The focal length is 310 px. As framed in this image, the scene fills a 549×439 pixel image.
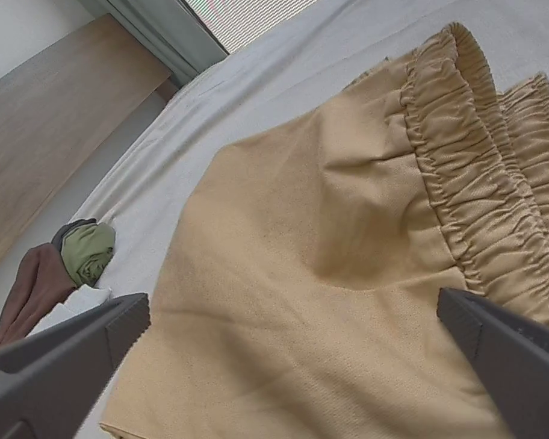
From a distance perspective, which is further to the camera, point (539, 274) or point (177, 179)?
point (177, 179)

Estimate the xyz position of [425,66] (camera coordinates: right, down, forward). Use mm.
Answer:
(61, -59, 106)

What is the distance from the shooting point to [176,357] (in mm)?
166

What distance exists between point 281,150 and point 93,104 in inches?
40.61

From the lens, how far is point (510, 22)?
0.538 feet

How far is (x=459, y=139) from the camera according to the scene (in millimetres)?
98

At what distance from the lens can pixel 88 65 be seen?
3.129ft

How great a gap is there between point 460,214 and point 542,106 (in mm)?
64

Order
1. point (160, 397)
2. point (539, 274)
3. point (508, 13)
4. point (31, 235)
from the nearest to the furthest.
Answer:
point (539, 274) < point (160, 397) < point (508, 13) < point (31, 235)

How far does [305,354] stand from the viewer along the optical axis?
110 mm

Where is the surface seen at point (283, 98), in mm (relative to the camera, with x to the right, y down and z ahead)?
(10, -146, 362)

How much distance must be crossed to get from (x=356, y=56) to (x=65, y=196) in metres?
0.929

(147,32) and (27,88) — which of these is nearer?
(27,88)

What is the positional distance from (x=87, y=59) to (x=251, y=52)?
663 millimetres

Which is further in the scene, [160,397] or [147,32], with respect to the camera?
[147,32]

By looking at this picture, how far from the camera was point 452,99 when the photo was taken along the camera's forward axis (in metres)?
0.100

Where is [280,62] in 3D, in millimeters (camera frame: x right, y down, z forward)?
(8, -254, 466)

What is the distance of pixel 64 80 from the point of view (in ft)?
2.918

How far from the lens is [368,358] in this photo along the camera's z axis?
0.099 m

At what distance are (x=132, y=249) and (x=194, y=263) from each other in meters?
0.245

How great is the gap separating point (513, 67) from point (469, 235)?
0.439 feet

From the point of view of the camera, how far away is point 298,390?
0.103 m

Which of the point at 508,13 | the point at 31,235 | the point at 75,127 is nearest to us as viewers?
the point at 508,13
